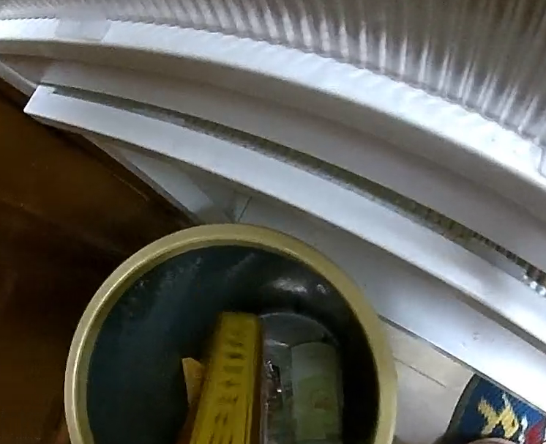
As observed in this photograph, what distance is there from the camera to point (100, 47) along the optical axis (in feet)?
0.370

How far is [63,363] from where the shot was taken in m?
0.370

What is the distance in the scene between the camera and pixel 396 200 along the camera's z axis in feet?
0.419

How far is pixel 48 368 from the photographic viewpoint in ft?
1.157

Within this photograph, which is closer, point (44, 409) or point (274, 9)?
point (274, 9)

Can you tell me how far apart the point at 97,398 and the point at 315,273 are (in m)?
0.197

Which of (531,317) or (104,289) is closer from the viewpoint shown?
(531,317)

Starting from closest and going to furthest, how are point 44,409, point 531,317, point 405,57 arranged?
point 405,57 → point 531,317 → point 44,409

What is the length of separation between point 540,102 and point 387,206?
63 mm

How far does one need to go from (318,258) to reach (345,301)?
0.107 feet

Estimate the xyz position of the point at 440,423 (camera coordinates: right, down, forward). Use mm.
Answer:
(200, 216, 450)

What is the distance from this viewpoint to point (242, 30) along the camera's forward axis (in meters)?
0.097

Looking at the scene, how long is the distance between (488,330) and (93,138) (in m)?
0.360

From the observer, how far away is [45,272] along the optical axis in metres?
0.315

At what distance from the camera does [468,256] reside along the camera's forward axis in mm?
120

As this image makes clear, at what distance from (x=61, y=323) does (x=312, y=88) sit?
34.0 centimetres

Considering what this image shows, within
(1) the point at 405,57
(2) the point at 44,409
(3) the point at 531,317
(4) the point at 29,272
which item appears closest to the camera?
(1) the point at 405,57

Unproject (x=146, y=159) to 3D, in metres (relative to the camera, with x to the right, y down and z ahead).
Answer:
(-0.076, -0.041, 0.270)

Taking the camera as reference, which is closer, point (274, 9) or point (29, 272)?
point (274, 9)

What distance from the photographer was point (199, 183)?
34.1cm

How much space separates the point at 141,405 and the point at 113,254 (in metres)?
0.141

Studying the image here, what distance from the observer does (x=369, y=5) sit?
0.248ft

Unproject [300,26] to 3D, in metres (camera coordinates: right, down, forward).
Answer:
(0.007, -0.042, 0.089)
